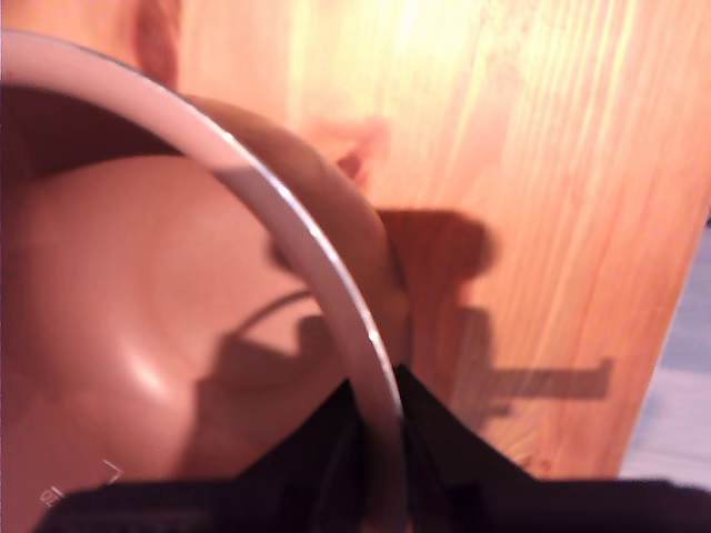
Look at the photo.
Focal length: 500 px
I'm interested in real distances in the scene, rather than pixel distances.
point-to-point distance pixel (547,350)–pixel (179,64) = 0.218 metres
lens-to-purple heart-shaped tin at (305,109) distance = not found
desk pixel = (533,167)
